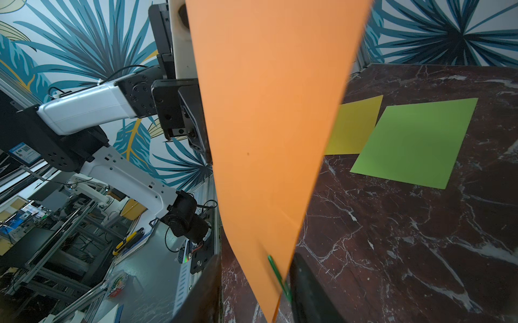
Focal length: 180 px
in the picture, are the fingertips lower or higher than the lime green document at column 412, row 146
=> In the picture, the fingertips appear lower than the lime green document at column 412, row 146.
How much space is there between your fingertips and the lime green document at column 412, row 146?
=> Measured from the fingertips, the lime green document at column 412, row 146 is 41.3 centimetres away.
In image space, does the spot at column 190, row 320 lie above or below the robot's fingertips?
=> The spot at column 190, row 320 appears below the robot's fingertips in the picture.
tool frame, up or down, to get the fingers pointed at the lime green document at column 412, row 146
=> In the tool frame, pointing straight at the lime green document at column 412, row 146 requires the gripper to move down.
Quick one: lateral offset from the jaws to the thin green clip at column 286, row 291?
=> Measured sideways from the fingers, the position of the thin green clip at column 286, row 291 is 1.6 centimetres to the right.
